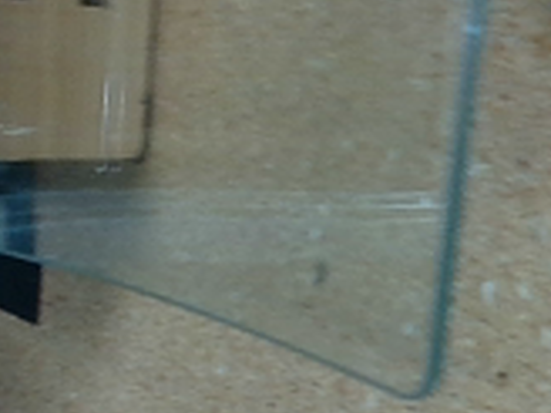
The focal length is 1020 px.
Can you tell how far point (159, 129) is from the camera? Tell me briefly. Answer: Close to 31.4 centimeters.
Distance, point (142, 55) to point (159, 129)? Tell me briefly. Answer: I get 2.2 centimeters.
What depth does the camera see point (441, 72) at? Tell me briefly. Answer: Point (441, 72) sits about 22.9 centimeters away.
what's the real distance point (260, 58) to point (381, 340)
Tell me briefly. Answer: Looks like 8.3 centimeters.
Which of point (52, 152) and point (381, 340) is at the greater distance from the camera? Tell me briefly. Answer: Point (52, 152) is farther.
